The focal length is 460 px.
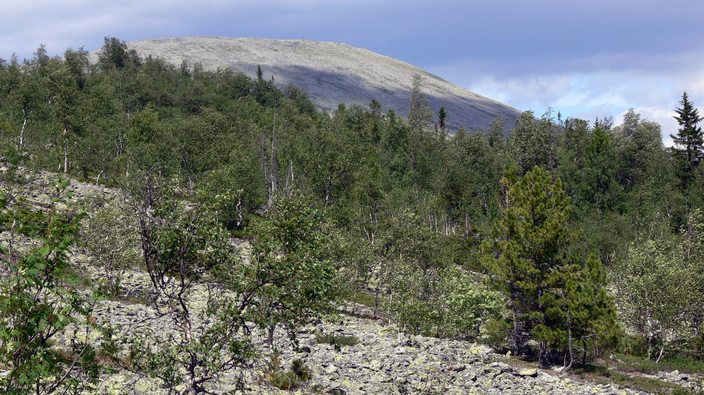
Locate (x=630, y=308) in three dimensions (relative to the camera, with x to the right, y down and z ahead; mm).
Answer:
(27509, 10981, 45460)

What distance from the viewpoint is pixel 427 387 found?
24.5 m

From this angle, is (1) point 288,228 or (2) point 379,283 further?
(2) point 379,283

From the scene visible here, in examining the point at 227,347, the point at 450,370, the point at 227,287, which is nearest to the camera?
the point at 227,347

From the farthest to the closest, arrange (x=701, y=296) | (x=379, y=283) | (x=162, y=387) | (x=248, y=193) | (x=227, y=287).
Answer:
(x=248, y=193), (x=379, y=283), (x=701, y=296), (x=162, y=387), (x=227, y=287)

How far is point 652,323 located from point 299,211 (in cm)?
4475

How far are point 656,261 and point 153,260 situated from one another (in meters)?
48.8

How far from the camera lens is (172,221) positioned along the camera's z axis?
1197 cm

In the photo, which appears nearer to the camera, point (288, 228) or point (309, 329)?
point (288, 228)

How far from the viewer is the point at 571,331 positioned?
34.7 meters

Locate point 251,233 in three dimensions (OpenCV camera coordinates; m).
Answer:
(-8.30, 3.01, 37.66)

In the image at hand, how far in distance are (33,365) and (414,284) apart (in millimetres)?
36419

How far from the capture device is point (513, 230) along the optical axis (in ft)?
130

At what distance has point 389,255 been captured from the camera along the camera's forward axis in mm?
59093

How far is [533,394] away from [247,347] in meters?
23.1

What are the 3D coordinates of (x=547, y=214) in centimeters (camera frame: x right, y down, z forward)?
(1632, 143, 3851)

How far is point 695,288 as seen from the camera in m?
47.2

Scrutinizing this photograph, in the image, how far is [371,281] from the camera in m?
63.2

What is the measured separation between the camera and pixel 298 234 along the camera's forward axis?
12959 millimetres

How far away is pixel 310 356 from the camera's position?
33.2 metres

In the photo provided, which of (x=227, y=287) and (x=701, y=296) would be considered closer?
(x=227, y=287)

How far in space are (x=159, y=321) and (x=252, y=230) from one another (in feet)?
34.0

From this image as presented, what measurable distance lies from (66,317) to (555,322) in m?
35.8
